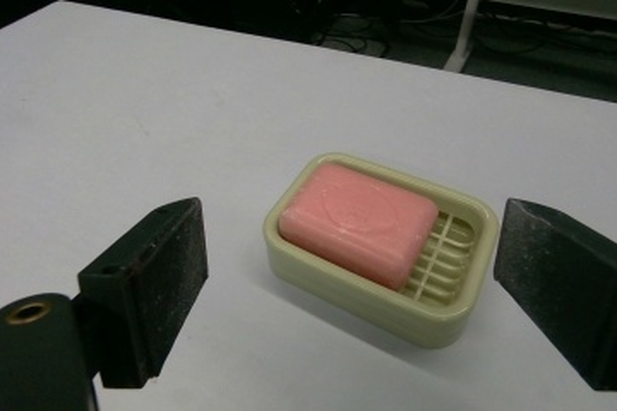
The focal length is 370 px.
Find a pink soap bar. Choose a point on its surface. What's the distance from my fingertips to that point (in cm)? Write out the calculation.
Where the fingertips would meet: at (349, 227), depth ≈ 11.2 cm
Pink soap bar: at (353, 218), depth ≈ 20.2 cm
Forward = object depth - fingertip depth = 20.2 - 11.2 = 9.0 cm
Right of the fingertips ≈ 1.0 cm
Down from the fingertips ≈ 0.1 cm
Distance = √(forward² + right² + down²) = √(9.0² + 1.0² + 0.1²) = 9.1 cm
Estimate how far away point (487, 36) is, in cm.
161.7
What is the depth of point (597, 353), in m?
0.069
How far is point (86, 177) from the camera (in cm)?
29.8
